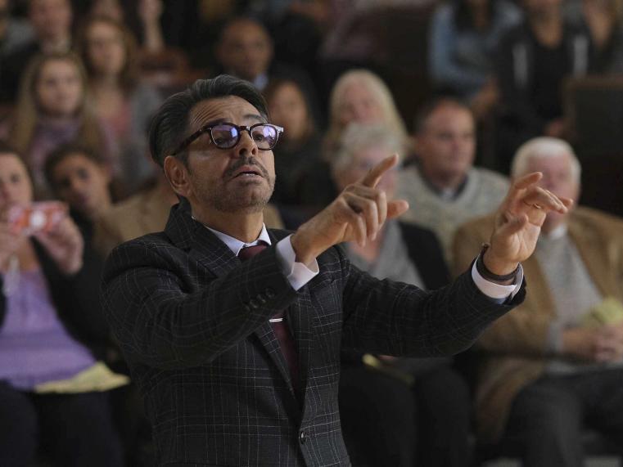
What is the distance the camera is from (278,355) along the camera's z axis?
3943mm

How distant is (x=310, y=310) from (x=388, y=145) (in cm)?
487

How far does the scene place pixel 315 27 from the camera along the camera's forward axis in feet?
45.3

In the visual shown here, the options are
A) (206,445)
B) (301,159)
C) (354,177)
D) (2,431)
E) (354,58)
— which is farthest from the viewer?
(354,58)

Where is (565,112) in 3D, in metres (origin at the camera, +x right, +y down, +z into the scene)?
(1.23, -0.59, 11.90)

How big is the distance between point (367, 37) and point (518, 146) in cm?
206

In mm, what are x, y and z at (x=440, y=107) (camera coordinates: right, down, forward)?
(492, -483, 9416)

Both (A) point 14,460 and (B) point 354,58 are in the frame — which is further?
(B) point 354,58

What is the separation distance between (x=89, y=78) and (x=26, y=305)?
3773 mm

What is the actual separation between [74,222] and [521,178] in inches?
189

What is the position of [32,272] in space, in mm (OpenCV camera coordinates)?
(-869, 122, 7657)

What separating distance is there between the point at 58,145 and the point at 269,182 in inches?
234

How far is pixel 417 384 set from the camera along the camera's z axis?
793 centimetres

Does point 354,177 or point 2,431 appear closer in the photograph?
point 2,431

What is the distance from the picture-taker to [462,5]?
12996mm

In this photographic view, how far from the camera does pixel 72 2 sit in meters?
13.7

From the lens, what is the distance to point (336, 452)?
13.3 ft

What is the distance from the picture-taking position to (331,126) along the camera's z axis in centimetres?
1093

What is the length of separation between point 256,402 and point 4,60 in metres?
8.39

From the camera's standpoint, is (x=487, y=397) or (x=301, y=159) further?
(x=301, y=159)

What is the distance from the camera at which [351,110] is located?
420 inches

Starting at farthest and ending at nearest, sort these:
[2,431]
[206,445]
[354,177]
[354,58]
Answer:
1. [354,58]
2. [354,177]
3. [2,431]
4. [206,445]

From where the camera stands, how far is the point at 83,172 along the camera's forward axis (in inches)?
351
